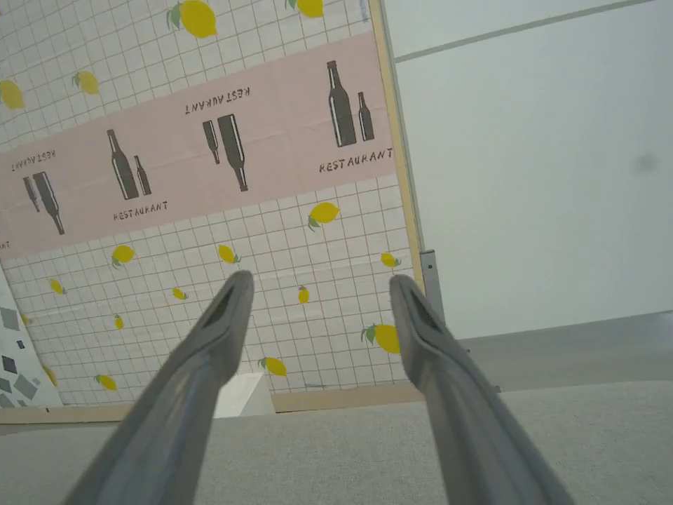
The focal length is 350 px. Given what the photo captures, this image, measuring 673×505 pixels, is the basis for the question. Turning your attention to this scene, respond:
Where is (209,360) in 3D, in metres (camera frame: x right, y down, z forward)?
(-0.029, 0.025, 0.077)

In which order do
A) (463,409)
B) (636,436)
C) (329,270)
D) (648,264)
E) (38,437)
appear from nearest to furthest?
1. (463,409)
2. (636,436)
3. (38,437)
4. (329,270)
5. (648,264)

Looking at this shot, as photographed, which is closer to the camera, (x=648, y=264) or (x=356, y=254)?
(x=356, y=254)

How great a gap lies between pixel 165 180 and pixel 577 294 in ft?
3.751

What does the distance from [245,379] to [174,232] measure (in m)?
0.448

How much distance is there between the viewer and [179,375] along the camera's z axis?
7.0 cm

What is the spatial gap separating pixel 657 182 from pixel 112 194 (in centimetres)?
140.3

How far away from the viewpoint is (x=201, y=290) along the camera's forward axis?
36.46 inches

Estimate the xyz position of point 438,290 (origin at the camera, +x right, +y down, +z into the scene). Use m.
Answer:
(0.273, 0.103, 0.954)

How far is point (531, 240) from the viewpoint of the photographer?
96.6cm

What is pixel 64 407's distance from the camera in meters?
1.112

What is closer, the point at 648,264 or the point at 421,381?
the point at 421,381

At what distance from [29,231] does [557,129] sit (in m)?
1.485

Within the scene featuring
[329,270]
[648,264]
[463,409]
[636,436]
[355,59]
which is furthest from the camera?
[648,264]

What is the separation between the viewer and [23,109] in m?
0.854

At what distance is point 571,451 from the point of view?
0.315 metres

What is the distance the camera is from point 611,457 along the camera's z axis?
0.302 meters

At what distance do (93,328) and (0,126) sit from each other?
2.095ft

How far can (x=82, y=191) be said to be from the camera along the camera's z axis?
89.1 cm

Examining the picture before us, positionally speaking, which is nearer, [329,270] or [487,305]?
[329,270]

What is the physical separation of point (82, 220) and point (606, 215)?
1.409 metres

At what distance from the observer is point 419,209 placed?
0.972 meters

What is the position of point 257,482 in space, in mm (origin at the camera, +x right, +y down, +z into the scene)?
(-77, 226, 332)
